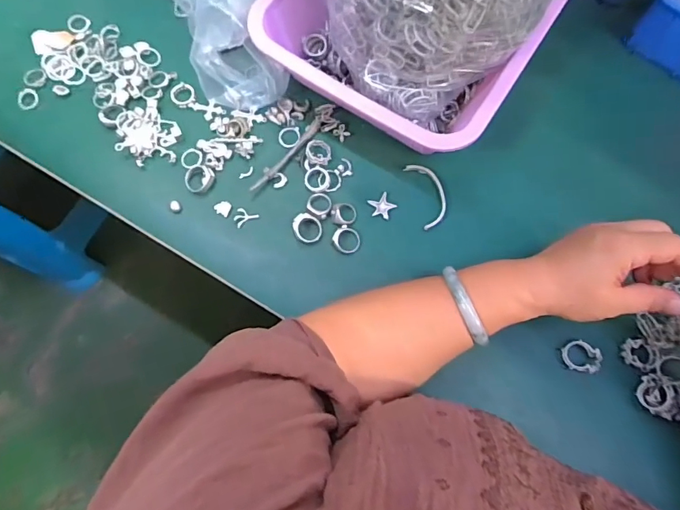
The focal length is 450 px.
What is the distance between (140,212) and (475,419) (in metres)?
0.34

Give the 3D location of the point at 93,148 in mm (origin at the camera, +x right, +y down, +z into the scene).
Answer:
(-235, -102, 434)

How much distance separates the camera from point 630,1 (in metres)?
0.44

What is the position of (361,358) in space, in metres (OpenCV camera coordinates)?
(0.016, 0.074, 0.323)

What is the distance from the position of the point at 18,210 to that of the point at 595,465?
3.300 ft

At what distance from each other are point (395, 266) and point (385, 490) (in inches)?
9.00

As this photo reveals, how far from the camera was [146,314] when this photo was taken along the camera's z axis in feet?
3.72

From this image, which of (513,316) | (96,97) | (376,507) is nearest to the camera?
(376,507)

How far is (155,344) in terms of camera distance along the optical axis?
113.7 centimetres

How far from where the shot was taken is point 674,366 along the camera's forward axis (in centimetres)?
37.8

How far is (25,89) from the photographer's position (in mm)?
449

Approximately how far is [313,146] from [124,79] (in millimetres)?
201

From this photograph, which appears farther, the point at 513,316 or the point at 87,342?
the point at 87,342

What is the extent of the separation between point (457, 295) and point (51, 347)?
1.13 m

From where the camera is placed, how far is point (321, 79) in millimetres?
376

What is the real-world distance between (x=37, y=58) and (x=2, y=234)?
0.60 m

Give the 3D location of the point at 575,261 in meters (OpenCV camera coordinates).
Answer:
(0.169, 0.004, 0.318)

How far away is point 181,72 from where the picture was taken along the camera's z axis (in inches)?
18.14

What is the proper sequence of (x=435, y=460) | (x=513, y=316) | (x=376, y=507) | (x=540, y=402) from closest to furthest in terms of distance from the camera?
(x=376, y=507) < (x=435, y=460) < (x=513, y=316) < (x=540, y=402)

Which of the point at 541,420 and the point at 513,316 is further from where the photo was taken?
the point at 541,420

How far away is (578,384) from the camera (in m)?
0.39

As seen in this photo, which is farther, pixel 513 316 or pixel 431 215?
pixel 431 215

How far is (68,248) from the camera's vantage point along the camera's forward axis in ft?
3.35
